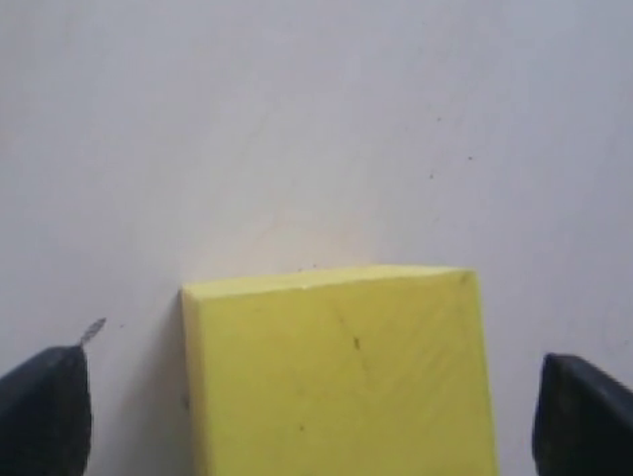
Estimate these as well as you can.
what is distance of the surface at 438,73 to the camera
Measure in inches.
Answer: Approx. 8.1 inches.
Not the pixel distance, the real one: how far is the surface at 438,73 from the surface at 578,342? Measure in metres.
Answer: Approx. 0.097 metres.
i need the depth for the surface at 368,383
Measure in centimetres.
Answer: Approx. 13.1 centimetres.
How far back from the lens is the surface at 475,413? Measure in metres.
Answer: Approx. 0.136 metres.
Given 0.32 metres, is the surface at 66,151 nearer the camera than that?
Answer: Yep.
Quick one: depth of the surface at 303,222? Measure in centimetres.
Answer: Approx. 19.4 centimetres.
